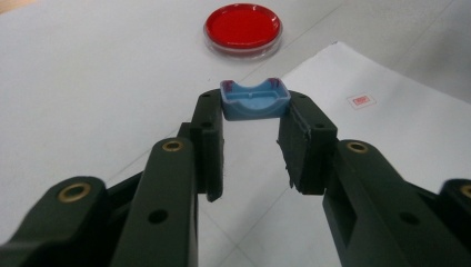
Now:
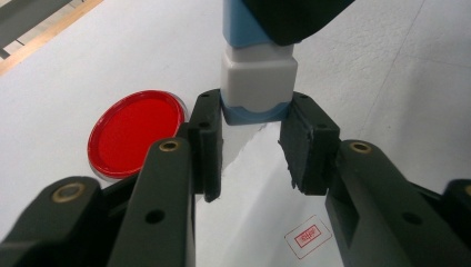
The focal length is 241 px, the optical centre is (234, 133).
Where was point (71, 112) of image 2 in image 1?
[176, 10]
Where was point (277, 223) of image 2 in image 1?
[341, 92]
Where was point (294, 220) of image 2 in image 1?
[353, 92]
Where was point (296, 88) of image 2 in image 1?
[357, 29]
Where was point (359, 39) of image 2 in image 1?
[405, 10]
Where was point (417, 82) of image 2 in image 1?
[441, 41]
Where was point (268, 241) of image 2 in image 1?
[335, 99]
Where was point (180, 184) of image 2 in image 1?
on the gripper
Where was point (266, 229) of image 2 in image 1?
[334, 94]
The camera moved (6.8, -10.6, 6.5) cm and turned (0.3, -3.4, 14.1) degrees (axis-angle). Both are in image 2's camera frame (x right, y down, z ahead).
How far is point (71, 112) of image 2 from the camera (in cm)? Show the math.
Same point in image 1: (176, 10)
Lens distortion: small
Corrected for the turn = (176, 10) rotated by (-0.3, 3.4, -14.1) degrees = (164, 29)
Disparity in x = 164 - 71 = 93 px
Pixels from centre = 164 - 234 = -70 px
Depth = (focal length * move right - pixels from centre * move ahead) / disparity = (241 * 6.8 - (-70) * 6.5) / 93 = (1638.8 - (-455)) / 93 = 2093.8 / 93 = 22.5 cm
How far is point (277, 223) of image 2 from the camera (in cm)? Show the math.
Same point in image 1: (341, 92)
Lens distortion: small
Corrected for the turn = (341, 92) rotated by (-0.3, 3.4, -14.1) degrees = (345, 65)
Disparity in y = 65 - 223 = -158 px
Pixels from centre = 65 - 133 = -68 px
Depth = (focal length * move down - pixels from centre * move ahead) / disparity = (241 * (-10.6) - (-68) * 6.5) / (-158) = (-2554.6 - (-442)) / (-158) = -2112.6 / (-158) = 13.4 cm
